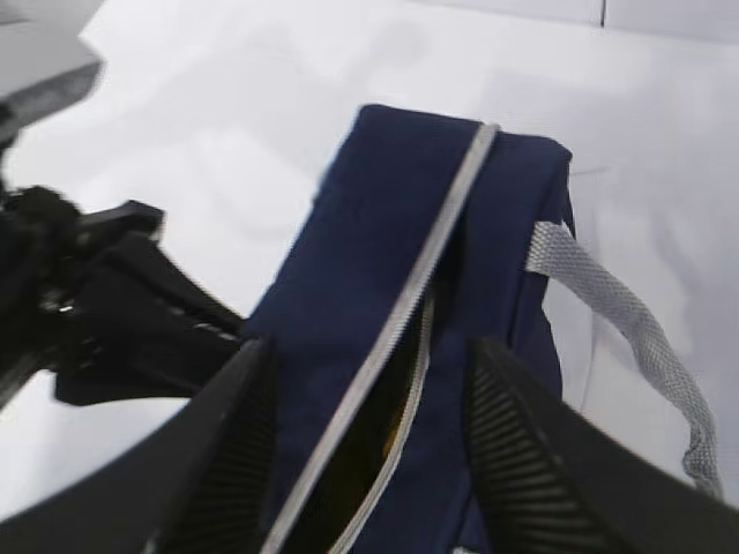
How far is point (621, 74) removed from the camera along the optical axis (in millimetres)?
445

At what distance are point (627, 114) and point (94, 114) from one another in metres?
0.543

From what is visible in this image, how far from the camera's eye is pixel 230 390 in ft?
0.304

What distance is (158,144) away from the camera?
58.3 centimetres

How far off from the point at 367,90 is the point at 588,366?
307 millimetres

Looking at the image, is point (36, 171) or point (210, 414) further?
point (36, 171)

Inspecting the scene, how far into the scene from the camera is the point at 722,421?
34.0cm

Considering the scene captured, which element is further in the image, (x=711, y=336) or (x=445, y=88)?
(x=445, y=88)

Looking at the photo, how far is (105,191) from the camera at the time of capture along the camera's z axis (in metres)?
0.577

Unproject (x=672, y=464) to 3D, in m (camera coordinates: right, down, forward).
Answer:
(0.178, 0.124, 0.338)

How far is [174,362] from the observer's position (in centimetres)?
20.7

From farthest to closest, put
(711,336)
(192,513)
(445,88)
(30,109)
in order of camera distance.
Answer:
1. (445,88)
2. (711,336)
3. (30,109)
4. (192,513)

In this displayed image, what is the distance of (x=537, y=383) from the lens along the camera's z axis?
9.6cm

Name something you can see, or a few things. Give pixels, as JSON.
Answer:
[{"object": "bag", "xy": [404, 221]}, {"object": "grey webbing handle", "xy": [624, 313]}]

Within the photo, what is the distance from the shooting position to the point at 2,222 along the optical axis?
0.587ft

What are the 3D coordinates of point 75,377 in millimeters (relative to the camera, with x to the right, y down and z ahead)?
(-105, 43, 202)

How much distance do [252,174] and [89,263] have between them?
13.19 inches

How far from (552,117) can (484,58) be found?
3.43 inches
